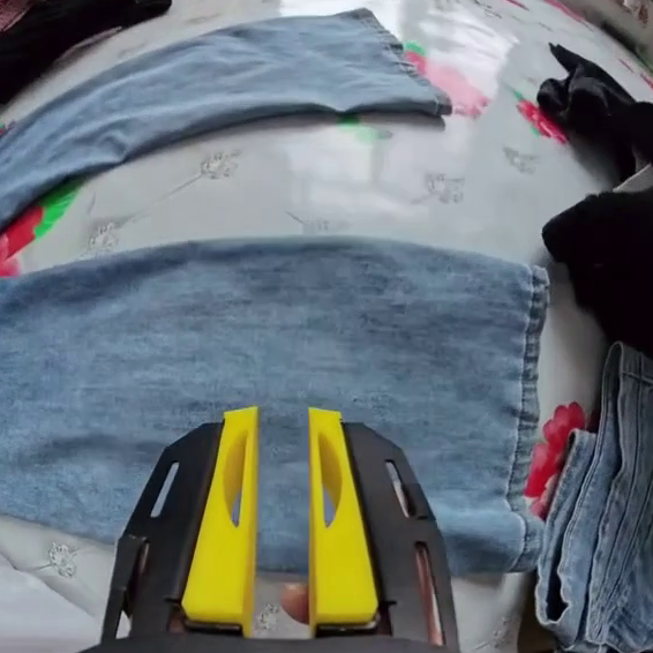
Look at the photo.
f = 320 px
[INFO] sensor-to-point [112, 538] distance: 151 mm.
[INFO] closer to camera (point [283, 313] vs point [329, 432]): Point [329, 432].
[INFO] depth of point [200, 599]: 44 mm.
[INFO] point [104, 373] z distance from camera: 188 mm.
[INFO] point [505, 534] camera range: 160 mm.
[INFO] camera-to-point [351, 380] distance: 198 mm.
